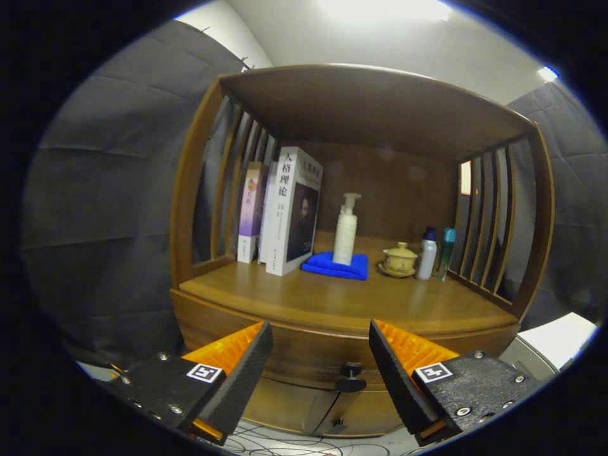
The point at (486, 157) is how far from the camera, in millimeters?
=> 312 millimeters or so.
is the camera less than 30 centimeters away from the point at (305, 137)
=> no
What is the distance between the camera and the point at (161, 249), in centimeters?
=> About 72.4 centimeters.
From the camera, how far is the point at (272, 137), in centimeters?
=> 51.5 centimeters, roughly.
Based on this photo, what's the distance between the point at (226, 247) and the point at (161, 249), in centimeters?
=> It's about 56.8 centimeters.
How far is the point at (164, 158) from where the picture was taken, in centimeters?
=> Maybe 70.8 centimeters.
